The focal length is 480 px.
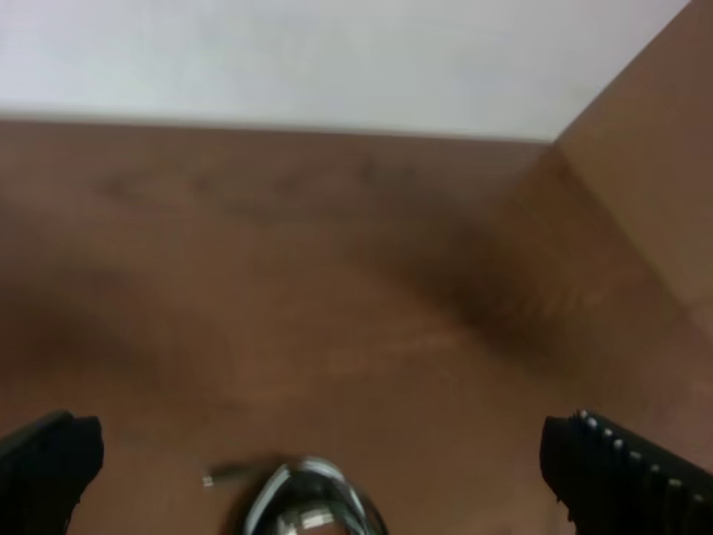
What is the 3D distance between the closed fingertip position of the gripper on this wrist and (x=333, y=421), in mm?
356

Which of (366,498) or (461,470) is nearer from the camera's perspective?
(366,498)

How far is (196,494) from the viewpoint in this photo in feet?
1.15

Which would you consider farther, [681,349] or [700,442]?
[681,349]

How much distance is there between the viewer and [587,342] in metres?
0.68

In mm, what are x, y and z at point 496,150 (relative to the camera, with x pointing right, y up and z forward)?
(250, 209, 883)

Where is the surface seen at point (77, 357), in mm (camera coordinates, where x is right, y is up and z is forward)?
(-217, -70, 360)

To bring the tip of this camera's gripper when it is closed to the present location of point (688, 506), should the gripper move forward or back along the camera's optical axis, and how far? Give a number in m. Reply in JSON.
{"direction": "back", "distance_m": 0.028}

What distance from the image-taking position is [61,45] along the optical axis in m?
0.44

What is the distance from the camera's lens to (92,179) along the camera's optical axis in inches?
17.88

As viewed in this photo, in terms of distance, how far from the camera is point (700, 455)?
0.66m

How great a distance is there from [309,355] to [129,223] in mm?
213

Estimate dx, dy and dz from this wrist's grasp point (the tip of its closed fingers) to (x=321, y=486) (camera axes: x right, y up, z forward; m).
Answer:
(-0.022, -0.144, 0.293)

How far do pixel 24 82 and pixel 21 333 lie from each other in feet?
0.88

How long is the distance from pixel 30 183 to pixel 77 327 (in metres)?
0.15

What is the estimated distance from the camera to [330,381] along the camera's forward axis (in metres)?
0.46

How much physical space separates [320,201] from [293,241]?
0.266 ft

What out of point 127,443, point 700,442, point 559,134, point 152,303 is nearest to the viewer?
point 127,443

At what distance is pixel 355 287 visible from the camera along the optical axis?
0.54 metres

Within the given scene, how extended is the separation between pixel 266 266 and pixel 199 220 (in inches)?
3.28

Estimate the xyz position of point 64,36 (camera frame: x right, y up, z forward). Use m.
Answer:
(-0.276, 0.219, 0.435)

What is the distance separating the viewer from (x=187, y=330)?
0.41 m

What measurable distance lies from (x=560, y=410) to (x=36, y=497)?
0.60 meters

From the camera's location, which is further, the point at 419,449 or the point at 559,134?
the point at 559,134

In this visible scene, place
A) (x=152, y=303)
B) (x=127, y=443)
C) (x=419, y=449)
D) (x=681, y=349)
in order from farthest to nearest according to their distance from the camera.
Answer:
1. (x=681, y=349)
2. (x=419, y=449)
3. (x=152, y=303)
4. (x=127, y=443)

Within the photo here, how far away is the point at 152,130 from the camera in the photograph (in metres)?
0.52

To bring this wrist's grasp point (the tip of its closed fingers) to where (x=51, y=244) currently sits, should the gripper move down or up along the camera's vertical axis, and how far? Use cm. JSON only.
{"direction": "up", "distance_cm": 5.4}
